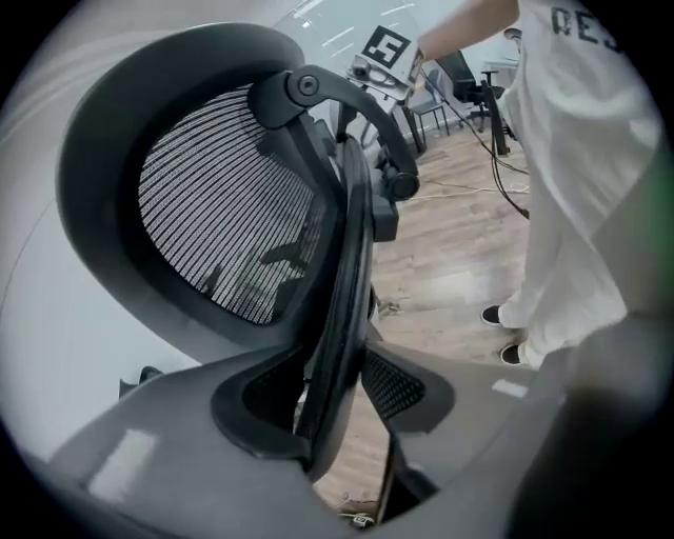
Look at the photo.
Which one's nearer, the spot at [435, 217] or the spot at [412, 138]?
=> the spot at [435, 217]
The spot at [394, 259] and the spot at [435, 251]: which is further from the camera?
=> the spot at [394, 259]
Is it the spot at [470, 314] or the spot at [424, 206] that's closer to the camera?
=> the spot at [470, 314]
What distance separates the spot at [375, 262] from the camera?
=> about 1.203 m
